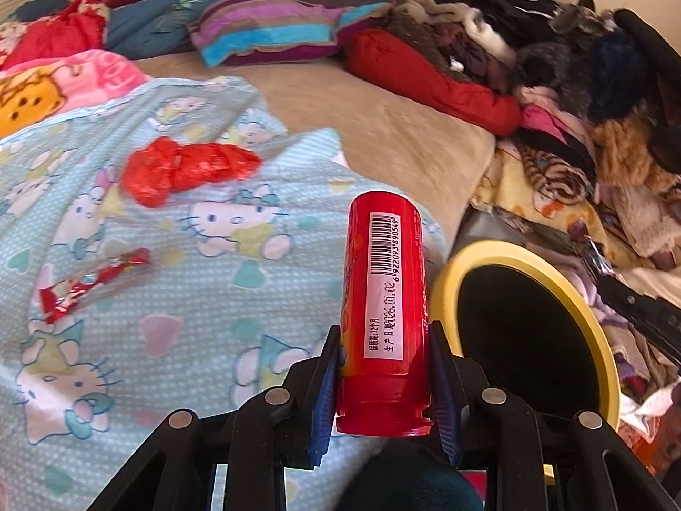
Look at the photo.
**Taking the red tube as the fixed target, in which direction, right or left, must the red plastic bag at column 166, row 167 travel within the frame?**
right

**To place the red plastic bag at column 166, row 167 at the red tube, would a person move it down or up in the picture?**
down

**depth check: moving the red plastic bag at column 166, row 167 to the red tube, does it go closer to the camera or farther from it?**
closer

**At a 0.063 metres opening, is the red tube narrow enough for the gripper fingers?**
yes

